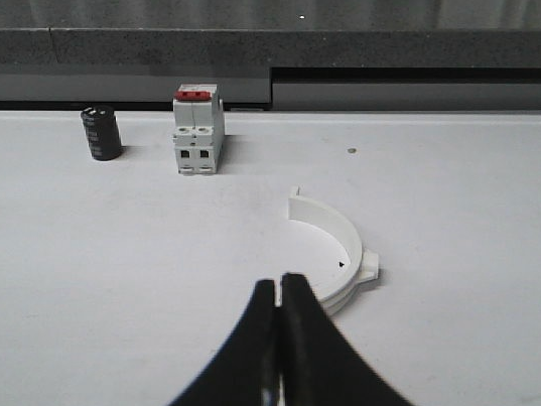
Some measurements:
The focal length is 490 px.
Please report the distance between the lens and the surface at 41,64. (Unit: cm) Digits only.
55.8
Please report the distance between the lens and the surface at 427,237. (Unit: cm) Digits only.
38.3
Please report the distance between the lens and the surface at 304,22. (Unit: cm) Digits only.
51.8
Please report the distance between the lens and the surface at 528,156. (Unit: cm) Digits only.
47.5
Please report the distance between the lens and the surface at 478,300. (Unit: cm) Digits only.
33.0
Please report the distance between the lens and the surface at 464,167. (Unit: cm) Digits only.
46.2
